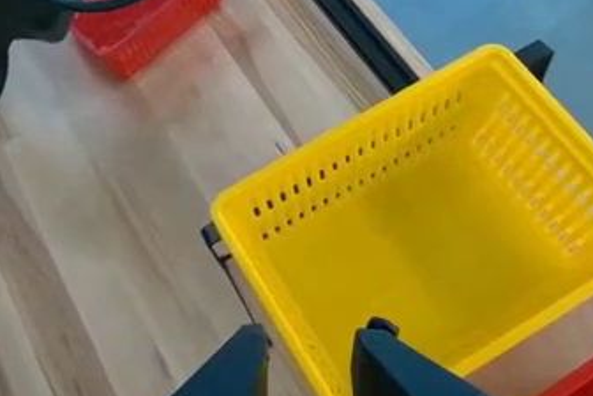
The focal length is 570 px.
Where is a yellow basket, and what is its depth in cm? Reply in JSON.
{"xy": [452, 218], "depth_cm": 30.4}
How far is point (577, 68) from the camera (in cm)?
142.9
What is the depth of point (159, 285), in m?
0.46
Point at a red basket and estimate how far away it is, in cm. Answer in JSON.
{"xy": [127, 34], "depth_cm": 49.5}
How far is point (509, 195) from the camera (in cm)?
30.4
